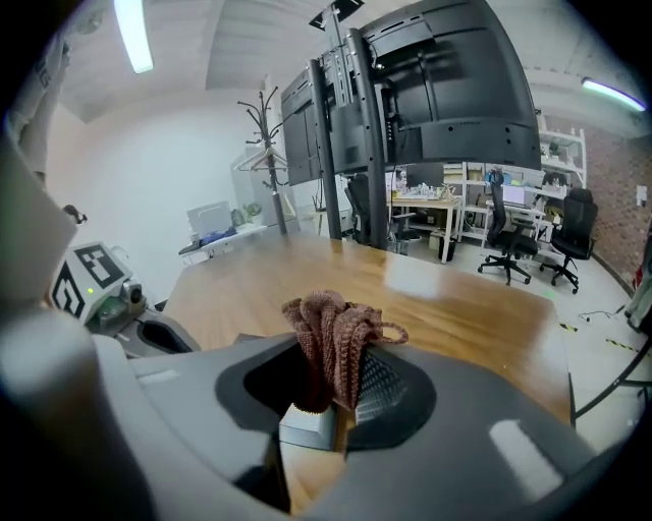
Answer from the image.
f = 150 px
The surface at [400, 169] lies at roughly 2.31 m from the camera.
Looking at the surface at [432, 254] and the surface at [397, 185], the camera sits closer to the surface at [432, 254].
Out of the surface at [266, 122] and the surface at [428, 314], closest to the camera is the surface at [428, 314].
The surface at [266, 122] and the surface at [246, 269] are 1.06 m apart.
The distance from the camera to the surface at [401, 237] is 1.33 m.
The surface at [246, 269] sits 0.45 m from the camera.
From the surface at [400, 169] to the surface at [432, 254] it is 1.58 m.
